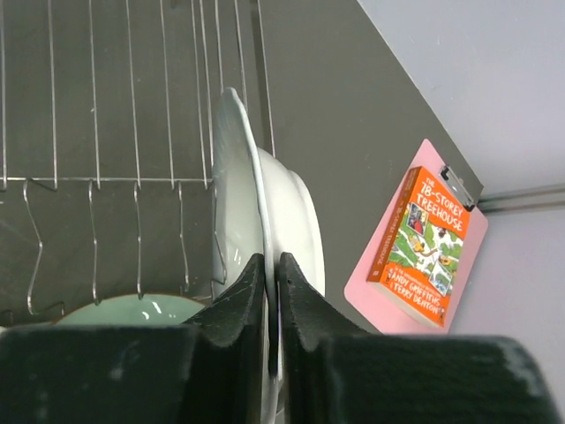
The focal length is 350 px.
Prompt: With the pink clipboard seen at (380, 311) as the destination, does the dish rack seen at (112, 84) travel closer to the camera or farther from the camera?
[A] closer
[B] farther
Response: B

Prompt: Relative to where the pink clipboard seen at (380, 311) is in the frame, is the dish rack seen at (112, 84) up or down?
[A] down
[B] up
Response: B

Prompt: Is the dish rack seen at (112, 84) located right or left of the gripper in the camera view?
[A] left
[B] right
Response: A

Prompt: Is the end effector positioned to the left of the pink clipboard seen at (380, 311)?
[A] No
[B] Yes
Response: B

